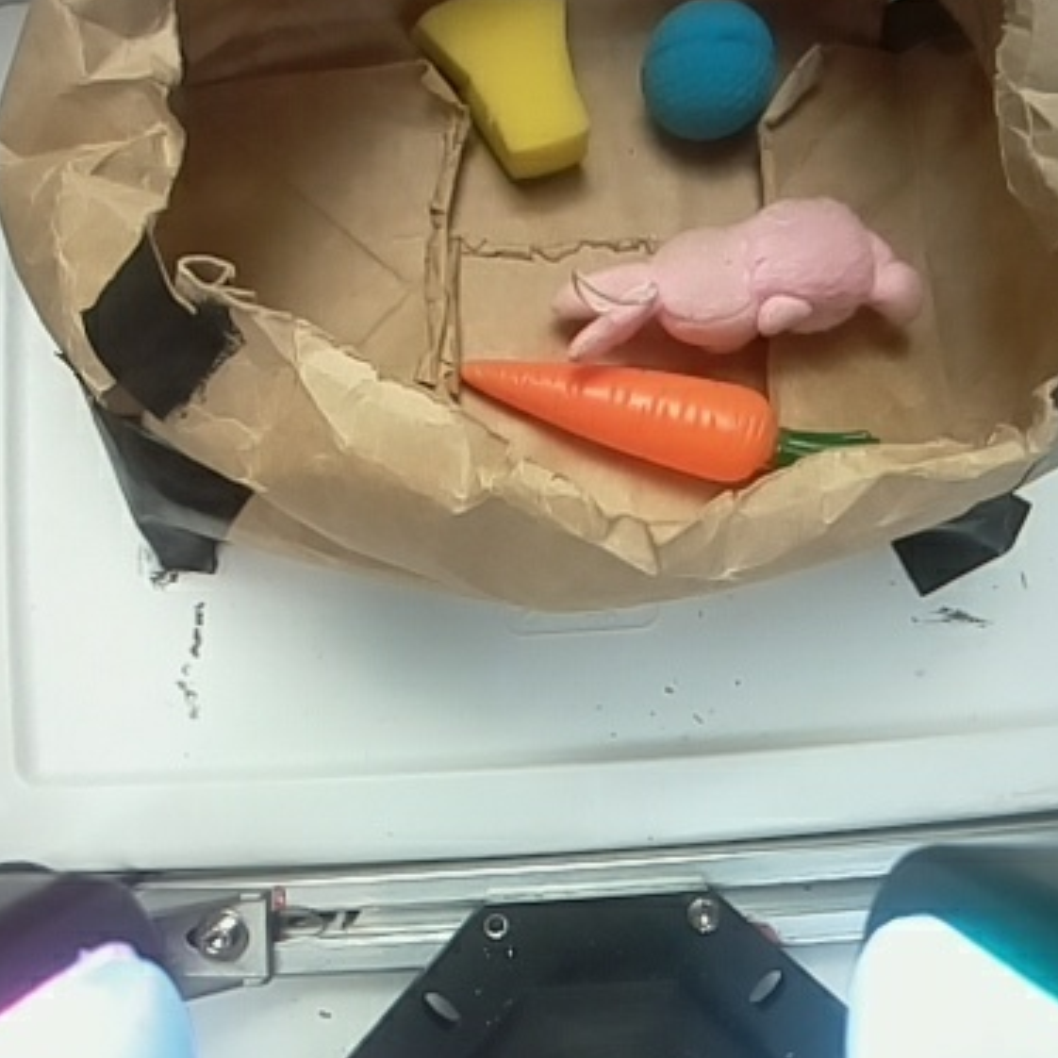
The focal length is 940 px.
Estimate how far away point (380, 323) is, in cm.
29.9
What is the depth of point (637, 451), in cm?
28.3
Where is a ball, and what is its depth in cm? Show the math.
Position in the image: (714, 69)
Endpoints: (640, 69), (779, 69)
Span in the image = 779 − 640 = 139 px
True span ≈ 4.2 cm
Depth = focal length × true span ÷ span in the image = 940 × 4.2 ÷ 139 = 28.4 cm
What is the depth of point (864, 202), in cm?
29.9
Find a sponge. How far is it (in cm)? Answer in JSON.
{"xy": [507, 72], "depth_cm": 27.8}
